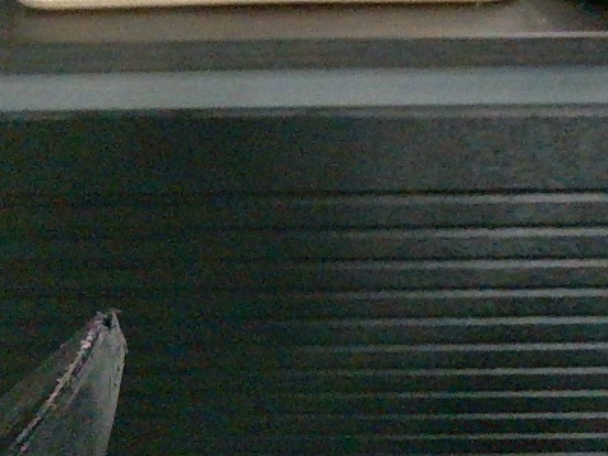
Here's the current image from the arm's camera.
Along the tool axis, the black-topped checkout at <365, 227> sits beyond the tool tip by 206 mm.
Relative to the jaws, the side-to-side position of the black-topped checkout at <365, 227> is 24 mm to the right.
